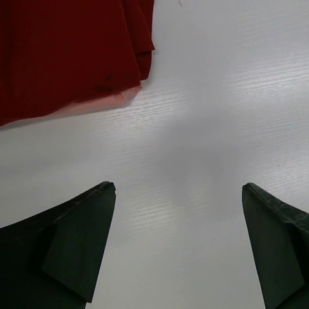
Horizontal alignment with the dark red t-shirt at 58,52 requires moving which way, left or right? Left
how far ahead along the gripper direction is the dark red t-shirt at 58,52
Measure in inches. 5.5 in
